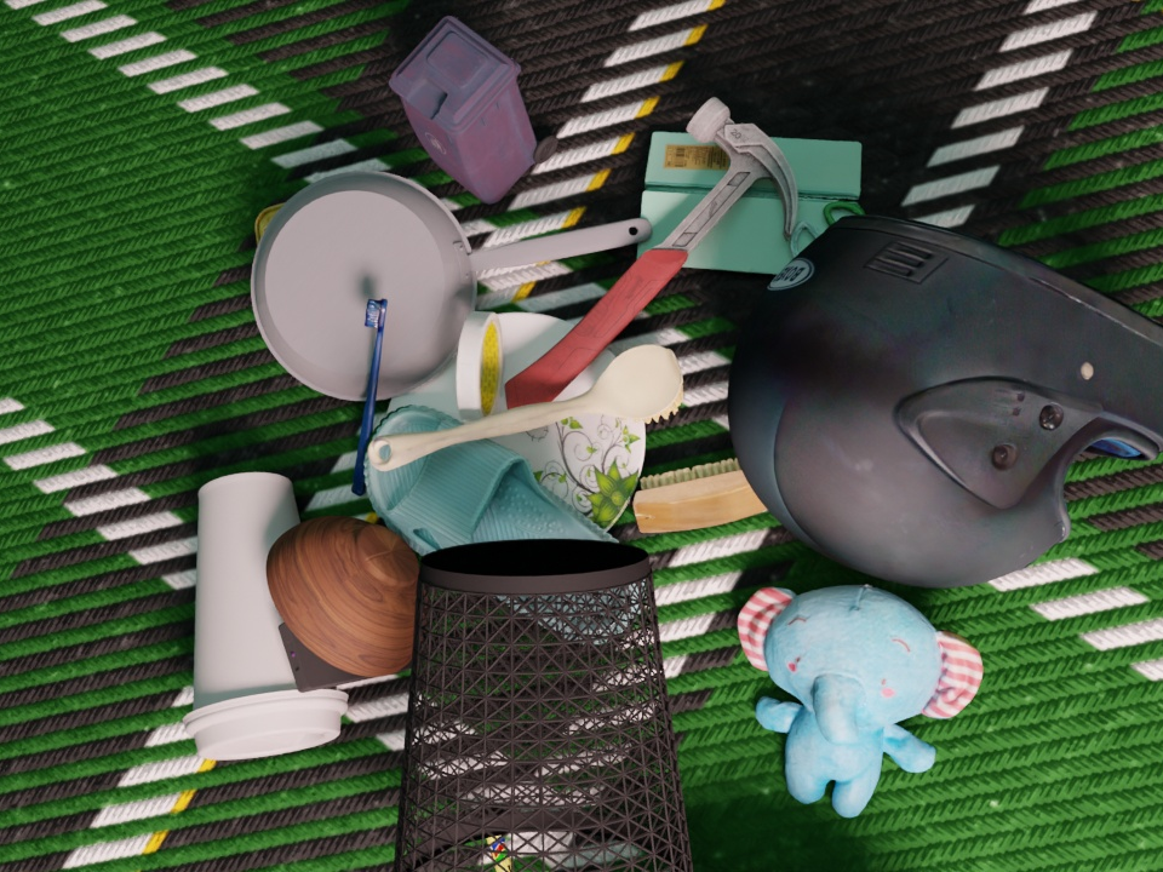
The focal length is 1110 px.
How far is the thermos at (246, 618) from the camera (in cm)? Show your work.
Opposite edges: (266, 471), (264, 757)
Physical size across the view ~ 24.0 cm
Size in pixels = sqrt((266 - 264)**2 + (757 - 471)**2) = 286 px
Depth = focal length * physical size / size in pixels = 1110 * 24.0 / 286 = 93.1 cm
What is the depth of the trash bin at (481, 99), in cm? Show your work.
Opposite edges: (413, 49), (532, 168)
Physical size across the view ~ 14.7 cm
Size in pixels = sqrt((532 - 413)**2 + (168 - 49)**2) = 168 px
Depth = focal length * physical size / size in pixels = 1110 * 14.7 / 168 = 97.1 cm
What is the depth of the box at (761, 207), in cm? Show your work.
Opposite edges: (641, 200), (862, 212)
Physical size across the view ~ 19.3 cm
Size in pixels = sqrt((862 - 641)**2 + (212 - 200)**2) = 221 px
Depth = focal length * physical size / size in pixels = 1110 * 19.3 / 221 = 96.9 cm
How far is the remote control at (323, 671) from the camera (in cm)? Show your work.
Opposite edges: (278, 626), (363, 681)
Physical size across the view ~ 8.2 cm
Size in pixels = sqrt((363 - 278)**2 + (681 - 626)**2) = 101 px
Depth = focal length * physical size / size in pixels = 1110 * 8.2 / 101 = 90.1 cm
